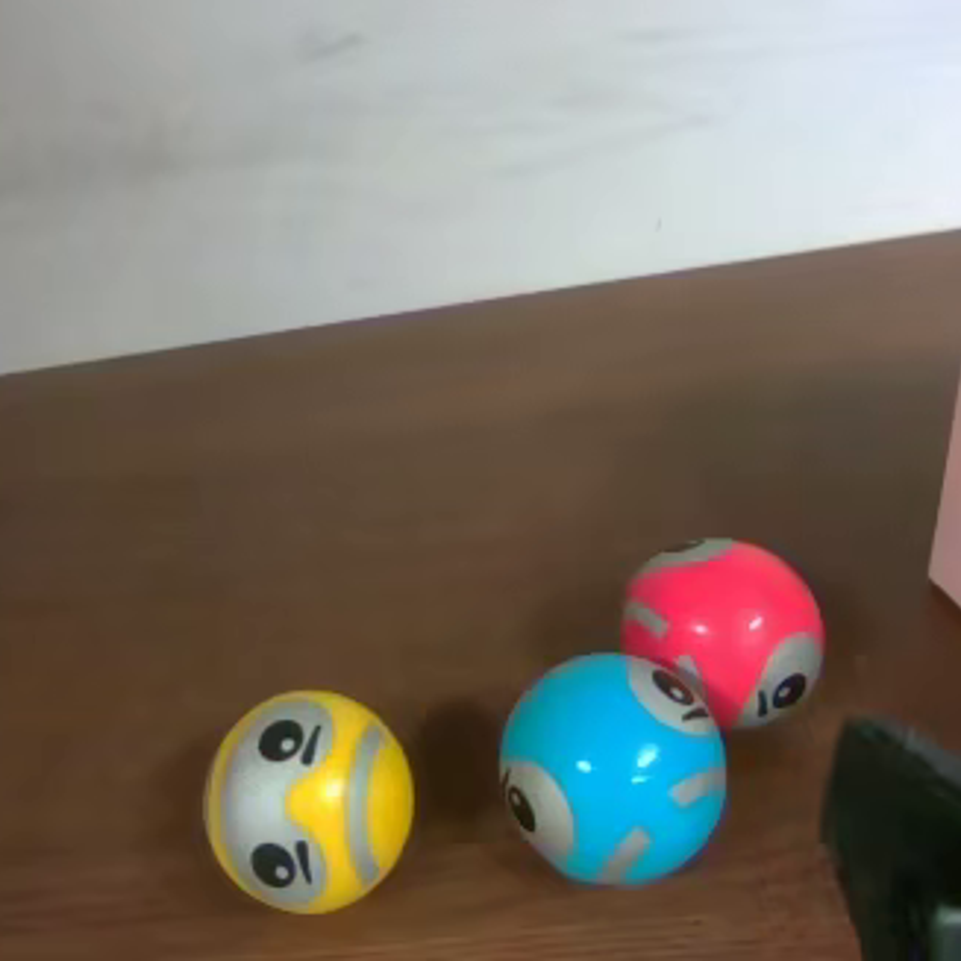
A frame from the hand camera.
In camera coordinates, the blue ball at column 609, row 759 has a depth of 23.3 cm.
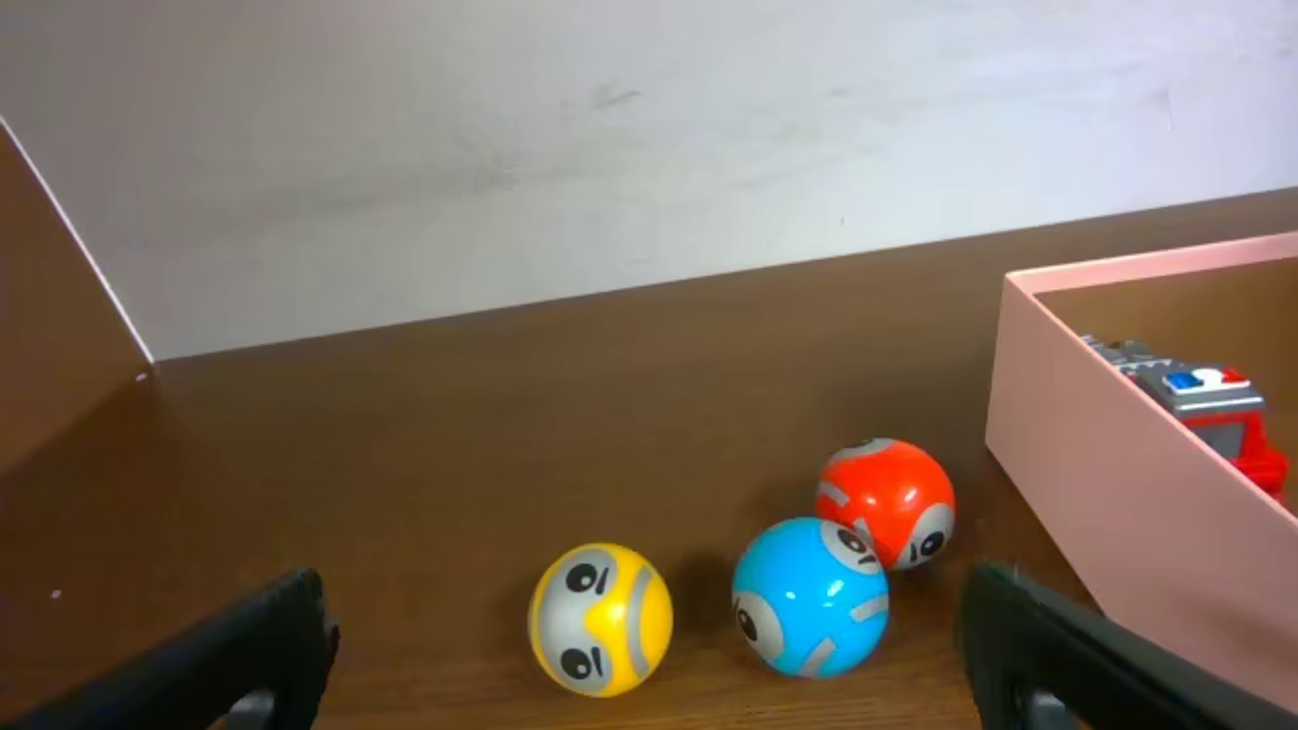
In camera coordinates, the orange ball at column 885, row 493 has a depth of 27.2 cm.
